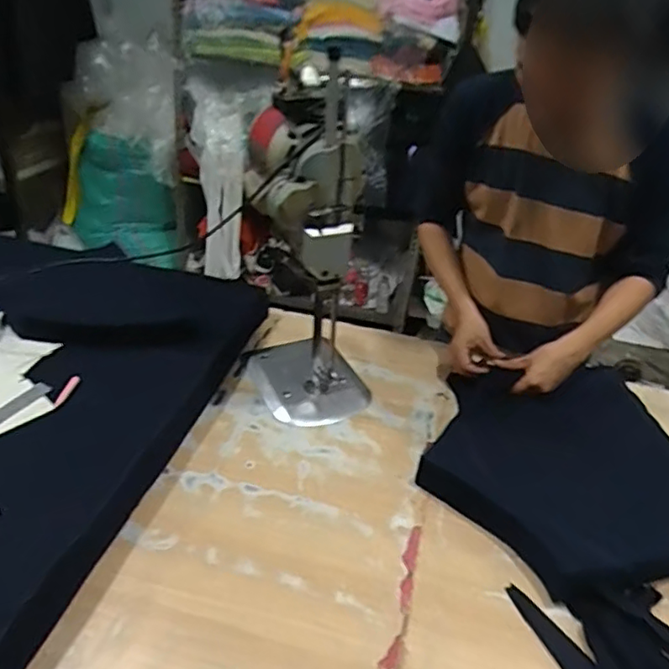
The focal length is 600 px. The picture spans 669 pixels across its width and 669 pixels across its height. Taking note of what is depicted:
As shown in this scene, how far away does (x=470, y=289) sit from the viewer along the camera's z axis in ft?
3.988

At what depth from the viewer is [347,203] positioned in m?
0.928

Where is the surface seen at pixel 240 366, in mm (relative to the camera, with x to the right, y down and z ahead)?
(-179, 62, 1153)

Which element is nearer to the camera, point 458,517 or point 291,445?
point 458,517

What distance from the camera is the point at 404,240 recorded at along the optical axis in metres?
2.357

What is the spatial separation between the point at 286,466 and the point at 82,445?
30.8 cm

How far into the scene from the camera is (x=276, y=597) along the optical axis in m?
0.780

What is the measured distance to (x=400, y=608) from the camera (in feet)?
2.544

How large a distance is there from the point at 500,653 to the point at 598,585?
18.4cm

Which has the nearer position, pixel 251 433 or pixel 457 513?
pixel 457 513

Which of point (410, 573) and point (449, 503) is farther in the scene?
point (449, 503)

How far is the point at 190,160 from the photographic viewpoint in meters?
2.382

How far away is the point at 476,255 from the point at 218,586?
2.568 ft

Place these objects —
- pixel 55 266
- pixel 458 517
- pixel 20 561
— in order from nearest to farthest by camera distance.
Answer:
pixel 20 561 → pixel 458 517 → pixel 55 266

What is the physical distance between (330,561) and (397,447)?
10.13 inches

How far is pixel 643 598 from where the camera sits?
814mm

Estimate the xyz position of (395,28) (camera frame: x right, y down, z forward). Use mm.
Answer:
(205, -1033, 2035)

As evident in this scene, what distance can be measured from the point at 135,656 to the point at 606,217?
101.5cm

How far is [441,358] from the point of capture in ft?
3.960

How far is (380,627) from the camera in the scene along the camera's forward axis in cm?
75.4

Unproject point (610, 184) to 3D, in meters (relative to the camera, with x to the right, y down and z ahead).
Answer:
(0.490, -0.267, 1.073)

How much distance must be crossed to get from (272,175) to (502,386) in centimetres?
55.1

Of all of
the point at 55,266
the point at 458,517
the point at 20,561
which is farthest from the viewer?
the point at 55,266
